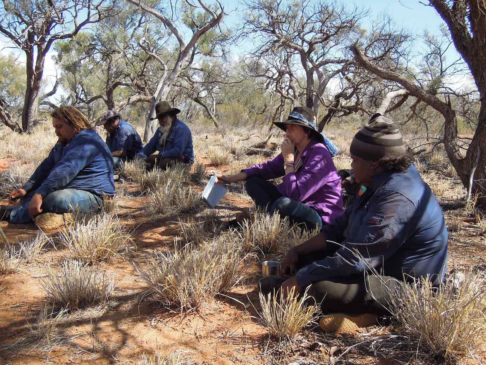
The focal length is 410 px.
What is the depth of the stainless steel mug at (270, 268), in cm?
334.0
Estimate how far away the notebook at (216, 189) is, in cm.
432.0
